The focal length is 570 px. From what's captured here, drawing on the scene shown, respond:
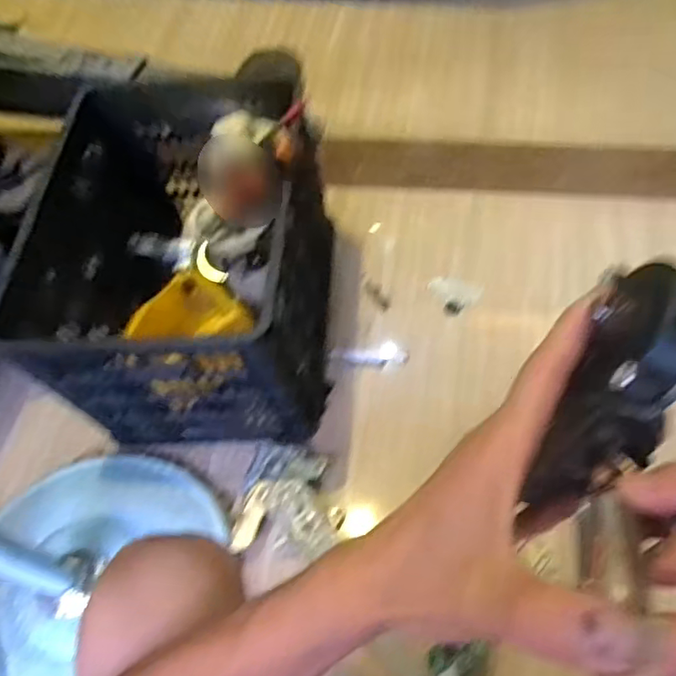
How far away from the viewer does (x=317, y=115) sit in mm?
1333

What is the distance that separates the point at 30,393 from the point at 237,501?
41.1 cm

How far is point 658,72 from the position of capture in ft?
3.945

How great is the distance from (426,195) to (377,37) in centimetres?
50.1

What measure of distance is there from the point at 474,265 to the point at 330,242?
10.42 inches

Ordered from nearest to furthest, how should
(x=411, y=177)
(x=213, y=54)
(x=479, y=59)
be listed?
(x=411, y=177) → (x=479, y=59) → (x=213, y=54)

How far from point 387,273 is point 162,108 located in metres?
0.431

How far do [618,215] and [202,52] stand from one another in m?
1.042

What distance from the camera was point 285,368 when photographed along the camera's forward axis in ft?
2.528

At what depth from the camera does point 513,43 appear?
1356 millimetres

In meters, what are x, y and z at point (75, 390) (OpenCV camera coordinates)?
(-0.333, 0.076, 0.805)

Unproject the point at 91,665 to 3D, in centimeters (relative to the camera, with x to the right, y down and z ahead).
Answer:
(-13.8, 18.6, 32.3)

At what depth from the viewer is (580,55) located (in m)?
1.284

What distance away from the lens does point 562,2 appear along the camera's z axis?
1406 mm

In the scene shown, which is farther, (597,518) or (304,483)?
(304,483)

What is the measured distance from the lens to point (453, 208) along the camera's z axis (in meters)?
1.128

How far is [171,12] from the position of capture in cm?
172.3

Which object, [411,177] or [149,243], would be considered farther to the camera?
[411,177]

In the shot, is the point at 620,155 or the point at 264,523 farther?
the point at 620,155

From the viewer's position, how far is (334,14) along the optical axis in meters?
1.511

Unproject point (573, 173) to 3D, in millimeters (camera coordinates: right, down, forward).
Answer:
(468, -319, 1125)

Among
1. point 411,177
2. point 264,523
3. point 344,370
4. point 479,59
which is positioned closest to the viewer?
point 264,523

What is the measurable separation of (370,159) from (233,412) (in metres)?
0.657
